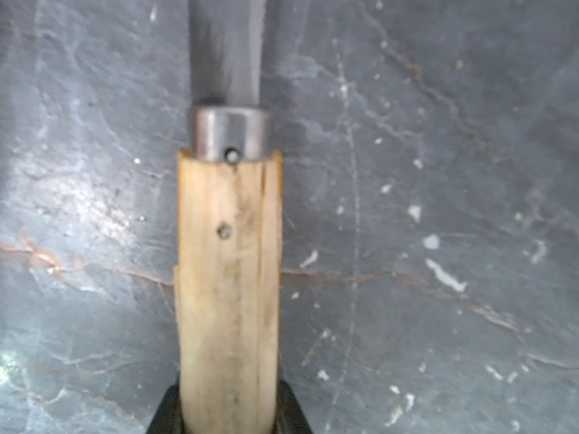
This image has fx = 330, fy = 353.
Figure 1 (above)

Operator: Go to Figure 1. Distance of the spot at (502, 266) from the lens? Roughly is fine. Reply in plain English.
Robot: The range from the camera to the spot at (502, 266) is 96 millimetres.
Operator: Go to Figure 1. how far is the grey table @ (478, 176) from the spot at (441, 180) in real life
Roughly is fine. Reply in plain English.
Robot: Taking depth into account, the spot at (441, 180) and the grey table @ (478, 176) are 9 millimetres apart.
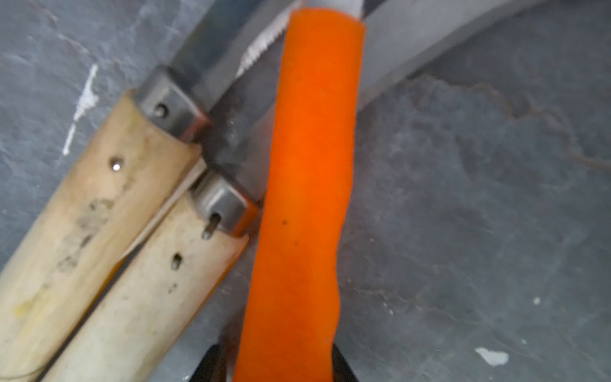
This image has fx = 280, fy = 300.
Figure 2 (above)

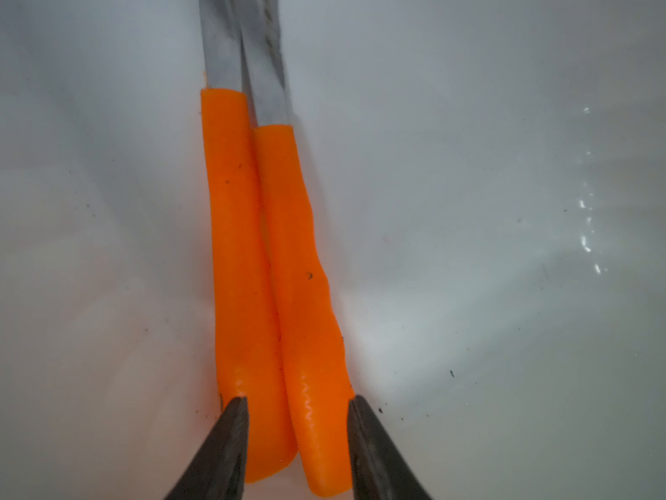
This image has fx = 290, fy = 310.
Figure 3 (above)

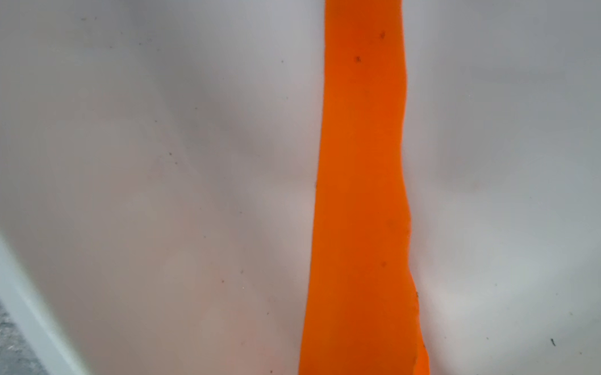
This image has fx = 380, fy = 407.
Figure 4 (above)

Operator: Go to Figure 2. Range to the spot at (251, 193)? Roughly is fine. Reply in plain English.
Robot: The distance from the camera to the spot at (251, 193) is 71 millimetres.
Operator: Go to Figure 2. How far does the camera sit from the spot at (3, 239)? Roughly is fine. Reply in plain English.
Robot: The depth of the spot at (3, 239) is 78 millimetres.
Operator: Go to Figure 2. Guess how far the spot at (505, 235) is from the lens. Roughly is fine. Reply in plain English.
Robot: The scene depth at the spot at (505, 235) is 89 millimetres.
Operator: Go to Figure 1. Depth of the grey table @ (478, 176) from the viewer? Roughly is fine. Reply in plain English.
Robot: The grey table @ (478, 176) lies at roughly 87 millimetres from the camera.
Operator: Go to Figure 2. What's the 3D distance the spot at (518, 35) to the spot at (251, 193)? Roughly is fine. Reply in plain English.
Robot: The real-world distance between the spot at (518, 35) and the spot at (251, 193) is approximately 74 millimetres.
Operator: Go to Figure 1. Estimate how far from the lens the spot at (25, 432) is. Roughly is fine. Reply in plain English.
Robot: The distance from the camera to the spot at (25, 432) is 87 millimetres.
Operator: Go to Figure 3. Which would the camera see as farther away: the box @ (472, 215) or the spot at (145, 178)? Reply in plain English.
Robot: Depth comparison of the box @ (472, 215) and the spot at (145, 178): the farther is the box @ (472, 215).
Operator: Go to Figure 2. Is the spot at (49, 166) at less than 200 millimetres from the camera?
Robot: yes
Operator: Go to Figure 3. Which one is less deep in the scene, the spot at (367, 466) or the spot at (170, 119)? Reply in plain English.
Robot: In the depth comparison of the spot at (367, 466) and the spot at (170, 119), the closer one is the spot at (367, 466).
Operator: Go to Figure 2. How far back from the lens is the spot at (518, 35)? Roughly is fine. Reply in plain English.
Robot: The spot at (518, 35) has a depth from the camera of 75 millimetres.
